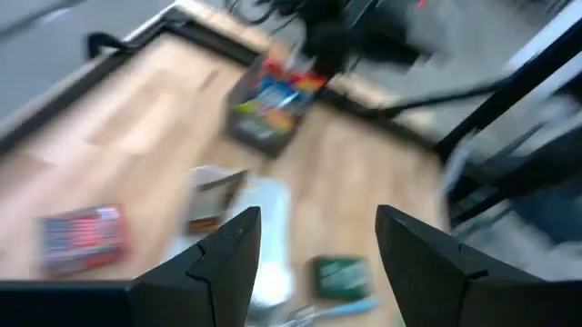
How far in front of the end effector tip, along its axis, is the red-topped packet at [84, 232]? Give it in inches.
~7.6in
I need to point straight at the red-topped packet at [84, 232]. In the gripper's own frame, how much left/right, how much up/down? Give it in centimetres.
25.2cm to the left and 13.0cm down
